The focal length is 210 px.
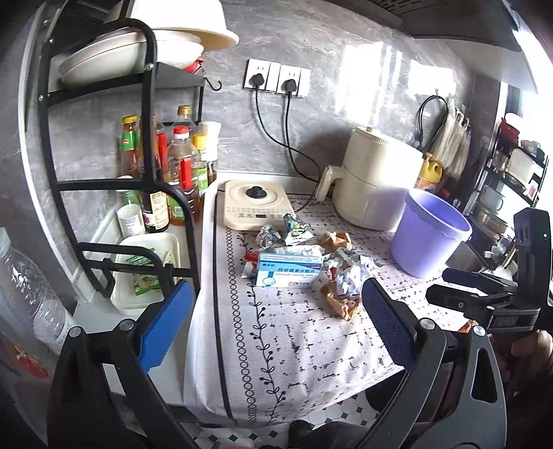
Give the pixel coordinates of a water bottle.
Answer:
(31, 294)

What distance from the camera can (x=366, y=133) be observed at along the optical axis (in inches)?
18.45

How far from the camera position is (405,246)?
16.84 inches

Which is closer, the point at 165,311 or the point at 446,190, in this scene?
the point at 165,311

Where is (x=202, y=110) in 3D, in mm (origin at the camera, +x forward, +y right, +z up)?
(501, -202, 305)

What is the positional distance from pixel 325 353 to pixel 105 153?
1.750 ft

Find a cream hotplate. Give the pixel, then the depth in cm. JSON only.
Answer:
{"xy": [256, 207], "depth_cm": 52.0}

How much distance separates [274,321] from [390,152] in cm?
44.4

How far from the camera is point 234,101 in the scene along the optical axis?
0.506m

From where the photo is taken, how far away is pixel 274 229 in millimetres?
452

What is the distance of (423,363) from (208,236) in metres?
0.436

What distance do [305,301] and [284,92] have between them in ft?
1.711

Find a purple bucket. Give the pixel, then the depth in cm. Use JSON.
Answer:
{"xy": [429, 235], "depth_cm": 35.6}

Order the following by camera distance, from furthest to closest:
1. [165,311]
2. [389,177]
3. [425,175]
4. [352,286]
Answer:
[425,175] > [389,177] > [352,286] > [165,311]

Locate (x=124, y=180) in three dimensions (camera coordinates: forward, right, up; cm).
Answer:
(18.1, -16.0, 4.3)

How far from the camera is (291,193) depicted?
678 mm

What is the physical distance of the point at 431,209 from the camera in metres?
0.471

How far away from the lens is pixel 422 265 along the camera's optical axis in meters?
0.393

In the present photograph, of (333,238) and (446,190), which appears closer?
(333,238)

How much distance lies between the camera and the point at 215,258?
396 millimetres
